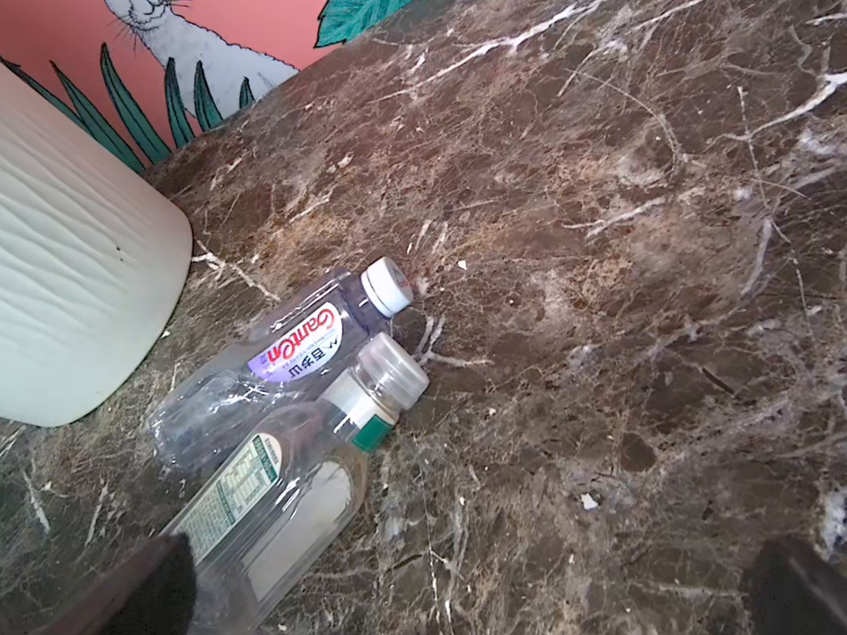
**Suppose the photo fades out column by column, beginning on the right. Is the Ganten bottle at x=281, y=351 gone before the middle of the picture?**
No

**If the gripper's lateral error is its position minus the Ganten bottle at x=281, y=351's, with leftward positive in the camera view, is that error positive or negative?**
Negative

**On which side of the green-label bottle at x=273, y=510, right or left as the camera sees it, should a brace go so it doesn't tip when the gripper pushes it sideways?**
Left

